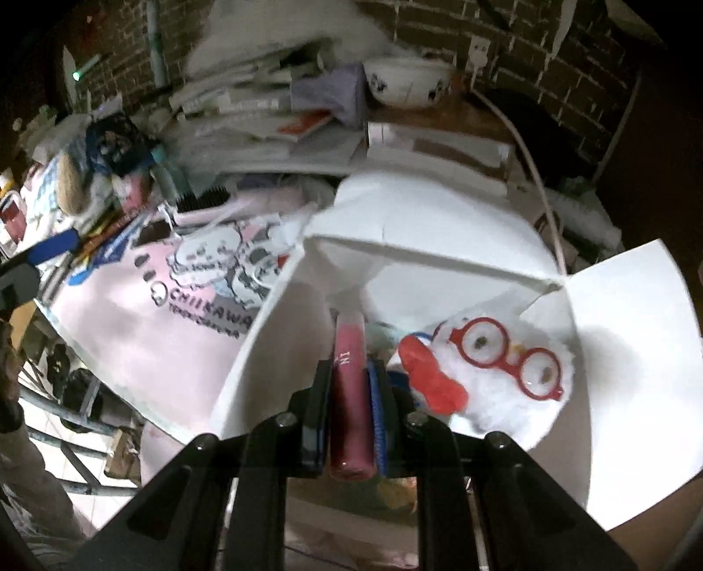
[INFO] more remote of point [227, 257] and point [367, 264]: point [227, 257]
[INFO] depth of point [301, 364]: 14.1cm
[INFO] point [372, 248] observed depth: 14.1cm
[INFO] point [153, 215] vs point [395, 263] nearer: point [395, 263]
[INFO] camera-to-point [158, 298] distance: 27.2cm
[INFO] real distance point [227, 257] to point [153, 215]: 20.5cm
